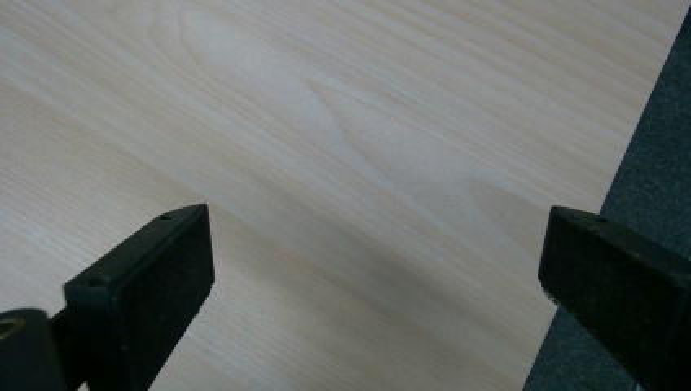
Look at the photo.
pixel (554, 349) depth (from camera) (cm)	69
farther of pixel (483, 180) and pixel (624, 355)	pixel (483, 180)
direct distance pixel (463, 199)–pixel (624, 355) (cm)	9
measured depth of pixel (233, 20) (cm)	17
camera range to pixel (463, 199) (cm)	15
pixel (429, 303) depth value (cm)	15
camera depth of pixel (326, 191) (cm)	15
